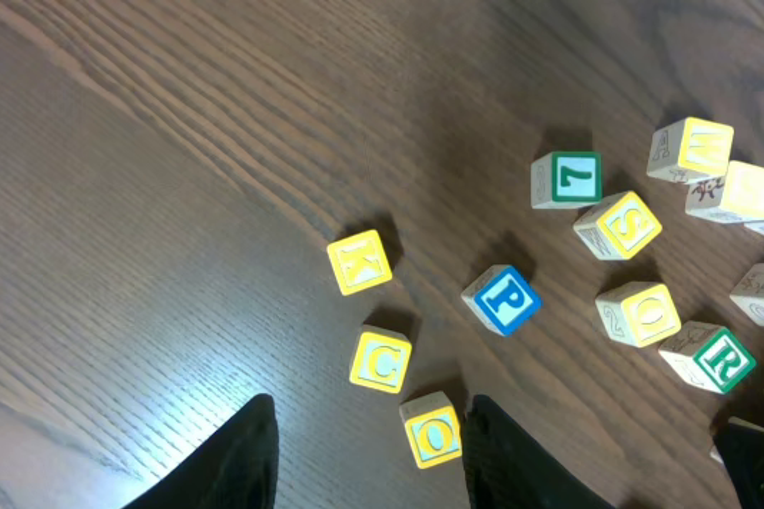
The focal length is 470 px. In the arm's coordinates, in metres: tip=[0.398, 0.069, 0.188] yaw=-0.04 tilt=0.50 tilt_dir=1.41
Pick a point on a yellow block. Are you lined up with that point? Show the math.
Yellow block: pixel (358, 259)
Spot straight below the gripper: (343, 322)
Gap right in the image ≈ 0.007 m
Gap up in the image ≈ 0.039 m
Image right, in the arm's axes = (cos(yaw), sin(yaw)) = (cos(-0.04), sin(-0.04)) = (0.999, -0.040)
Image up, in the arm's axes = (-sin(yaw), cos(yaw)) = (0.040, 0.999)
Move = gap right × image right + gap up × image up = 0.007 × (0.999, -0.040) + 0.039 × (0.040, 0.999) = (0.009, 0.039) m
Goal = tip + move = (0.398, 0.069) + (0.009, 0.039) = (0.407, 0.108) m
Length of the move = √(0.009² + 0.039²) = 0.040 m
Lined up (within 0.02 m)? 0.040 ≥ 0.02, so no
